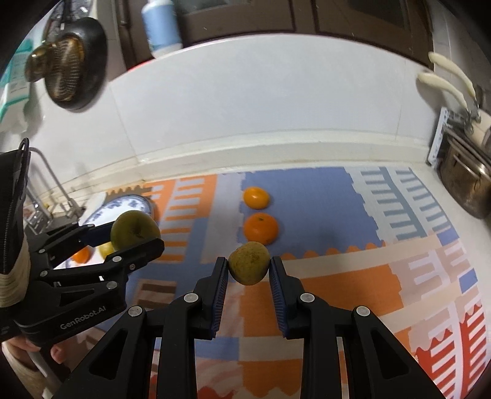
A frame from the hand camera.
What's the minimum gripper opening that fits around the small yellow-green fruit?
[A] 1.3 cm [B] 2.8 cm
[B] 2.8 cm
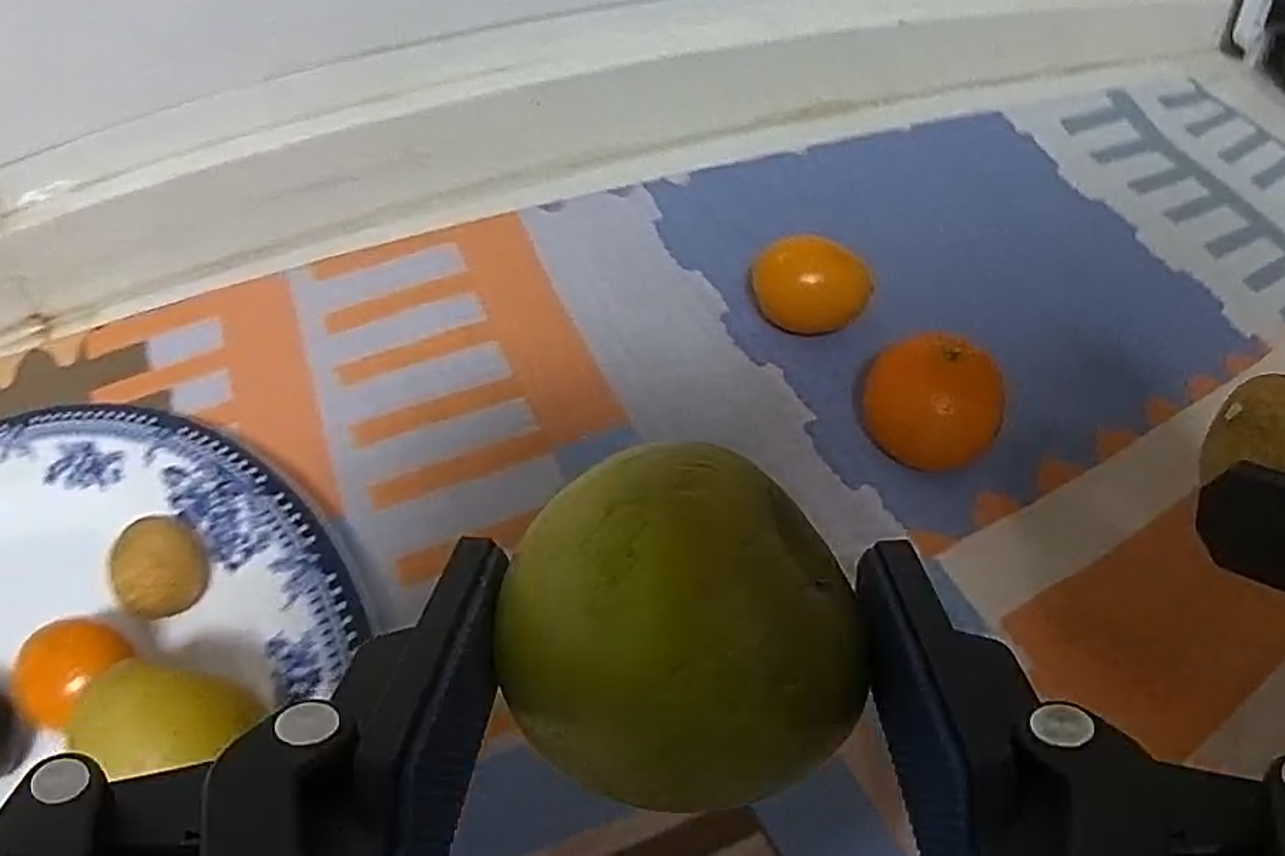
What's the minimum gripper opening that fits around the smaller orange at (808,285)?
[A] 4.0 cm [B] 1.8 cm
[A] 4.0 cm
